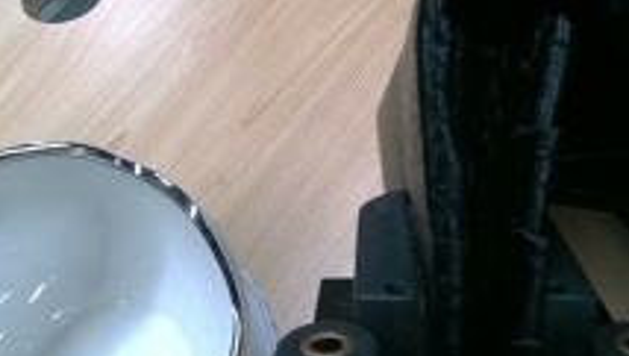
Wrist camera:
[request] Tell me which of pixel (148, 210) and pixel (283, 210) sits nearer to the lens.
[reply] pixel (148, 210)
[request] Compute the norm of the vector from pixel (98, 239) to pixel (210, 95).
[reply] 0.124 metres
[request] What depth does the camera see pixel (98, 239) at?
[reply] 0.262 metres
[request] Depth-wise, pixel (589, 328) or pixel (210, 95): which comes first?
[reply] pixel (589, 328)
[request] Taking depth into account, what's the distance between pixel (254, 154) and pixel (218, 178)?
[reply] 0.022 metres
